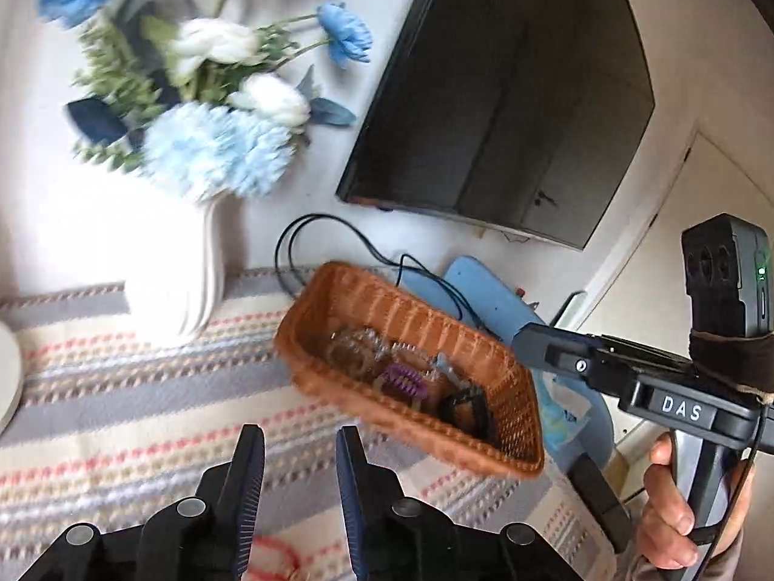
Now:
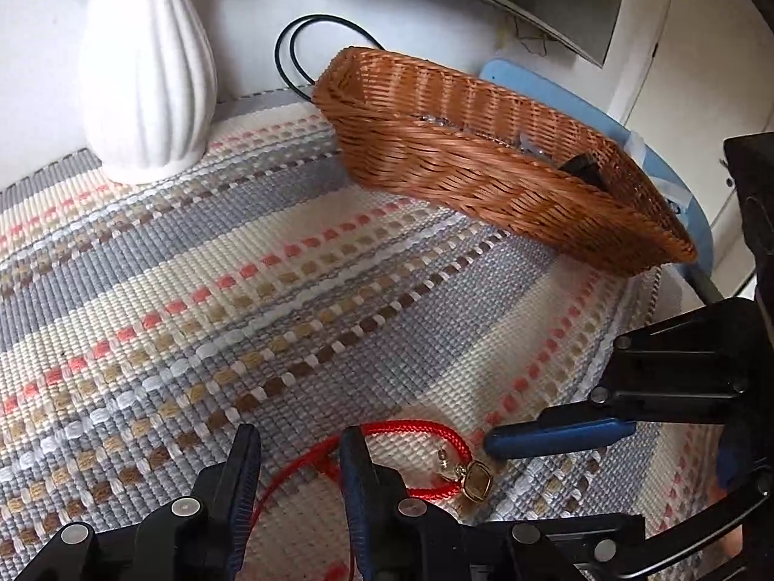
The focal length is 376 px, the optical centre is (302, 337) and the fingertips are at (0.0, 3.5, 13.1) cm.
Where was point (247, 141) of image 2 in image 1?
[235, 326]
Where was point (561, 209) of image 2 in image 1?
[420, 438]
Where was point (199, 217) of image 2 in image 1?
[190, 387]
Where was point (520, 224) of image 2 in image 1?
[397, 435]
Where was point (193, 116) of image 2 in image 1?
[204, 306]
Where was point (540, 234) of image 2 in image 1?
[411, 442]
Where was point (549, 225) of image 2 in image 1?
[418, 440]
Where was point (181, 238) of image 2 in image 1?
[177, 400]
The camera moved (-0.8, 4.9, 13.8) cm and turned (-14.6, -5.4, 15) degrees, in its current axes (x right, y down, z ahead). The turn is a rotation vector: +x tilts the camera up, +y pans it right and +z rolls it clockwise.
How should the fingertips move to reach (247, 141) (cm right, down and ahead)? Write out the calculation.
Same point in image 1: (235, 326)
Lens distortion: too large to triangulate
Depth by eye ≈ 24.8 cm
Right of the camera ≈ -4.1 cm
Down from the camera ≈ -14.4 cm
Offset = (right, down, depth) - fingertips = (-4.1, -14.4, 24.8) - (0.0, 3.5, 13.1) = (-4.1, -17.9, 11.7) cm
Between the fingers? no
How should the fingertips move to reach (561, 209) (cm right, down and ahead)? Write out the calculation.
Same point in image 1: (420, 438)
Lens distortion: too large to triangulate
Depth by eye ≈ 17.5 cm
Right of the camera ≈ 15.4 cm
Down from the camera ≈ -7.6 cm
Offset = (right, down, depth) - fingertips = (15.4, -7.6, 17.5) - (0.0, 3.5, 13.1) = (15.4, -11.1, 4.4) cm
Between the fingers? no
